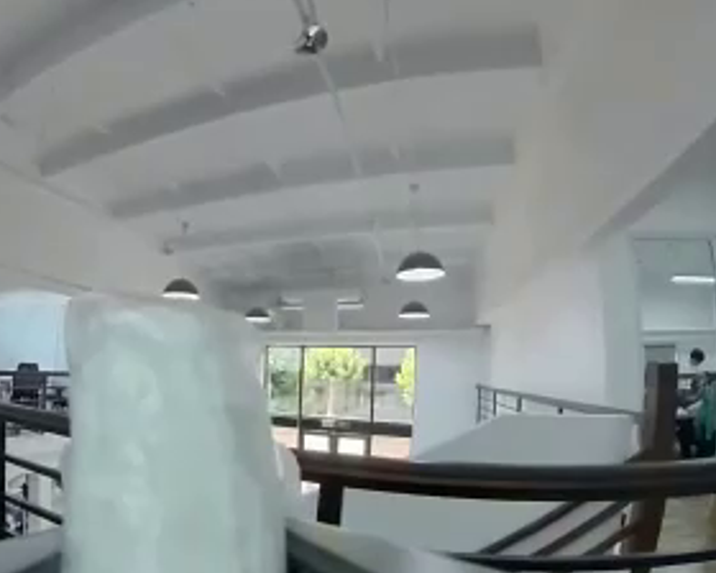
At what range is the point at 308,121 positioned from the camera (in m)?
3.95

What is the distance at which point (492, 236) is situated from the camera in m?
6.26

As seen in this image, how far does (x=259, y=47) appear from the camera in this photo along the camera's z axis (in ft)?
9.44

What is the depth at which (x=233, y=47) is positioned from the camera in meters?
2.81

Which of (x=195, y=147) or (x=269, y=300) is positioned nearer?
(x=195, y=147)

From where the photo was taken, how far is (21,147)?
10.661ft

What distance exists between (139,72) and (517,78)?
3.37m

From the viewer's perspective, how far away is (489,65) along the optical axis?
126.48 inches

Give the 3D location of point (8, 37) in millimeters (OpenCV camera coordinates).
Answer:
(-2401, -2029, 1848)

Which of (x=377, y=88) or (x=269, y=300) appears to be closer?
(x=377, y=88)

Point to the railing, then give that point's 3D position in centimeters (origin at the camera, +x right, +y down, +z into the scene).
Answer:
(540, 479), at (42.8, 40.7, 83.4)

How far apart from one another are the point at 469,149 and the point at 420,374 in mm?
4077

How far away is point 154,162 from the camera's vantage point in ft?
13.77

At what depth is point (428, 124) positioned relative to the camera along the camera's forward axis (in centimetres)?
419.6

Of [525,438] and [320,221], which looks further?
[320,221]

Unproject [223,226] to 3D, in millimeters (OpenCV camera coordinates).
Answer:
(-2086, -994, 5924)

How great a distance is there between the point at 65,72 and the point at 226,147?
1982 millimetres

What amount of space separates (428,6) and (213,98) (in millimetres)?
2062
